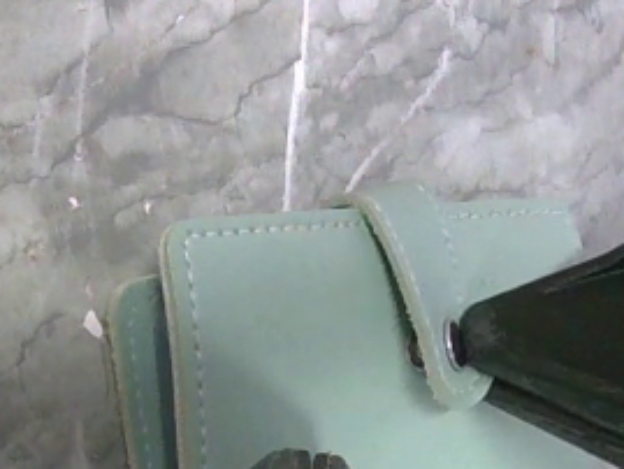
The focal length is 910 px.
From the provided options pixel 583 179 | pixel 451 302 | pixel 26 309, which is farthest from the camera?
pixel 583 179

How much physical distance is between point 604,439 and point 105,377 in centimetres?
8.3

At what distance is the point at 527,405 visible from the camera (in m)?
0.160

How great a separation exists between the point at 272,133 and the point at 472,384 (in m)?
0.058

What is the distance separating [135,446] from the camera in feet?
0.466

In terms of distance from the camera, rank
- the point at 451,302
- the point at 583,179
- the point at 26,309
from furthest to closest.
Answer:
the point at 583,179 → the point at 451,302 → the point at 26,309

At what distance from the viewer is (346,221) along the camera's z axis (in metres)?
0.158

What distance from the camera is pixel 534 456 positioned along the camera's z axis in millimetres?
189

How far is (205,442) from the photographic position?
13.7 cm

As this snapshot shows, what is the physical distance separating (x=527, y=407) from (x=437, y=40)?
79 mm

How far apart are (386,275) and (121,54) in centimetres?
5.7

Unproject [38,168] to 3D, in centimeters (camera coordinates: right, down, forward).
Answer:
(-4.0, -0.9, 13.6)

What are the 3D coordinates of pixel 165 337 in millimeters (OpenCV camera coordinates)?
(-23, 17, 144)

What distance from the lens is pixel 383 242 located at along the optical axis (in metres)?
0.161

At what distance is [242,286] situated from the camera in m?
0.143

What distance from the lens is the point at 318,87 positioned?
0.565 feet

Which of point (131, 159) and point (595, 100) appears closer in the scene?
point (131, 159)

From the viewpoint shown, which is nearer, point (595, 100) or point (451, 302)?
point (451, 302)

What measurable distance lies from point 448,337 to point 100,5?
79 millimetres

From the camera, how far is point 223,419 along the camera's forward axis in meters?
0.139

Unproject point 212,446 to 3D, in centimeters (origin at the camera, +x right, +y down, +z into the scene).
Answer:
(-1.5, 3.3, 13.8)

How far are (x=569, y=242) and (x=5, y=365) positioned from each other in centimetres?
12.4

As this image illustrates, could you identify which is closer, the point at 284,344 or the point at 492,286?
the point at 284,344
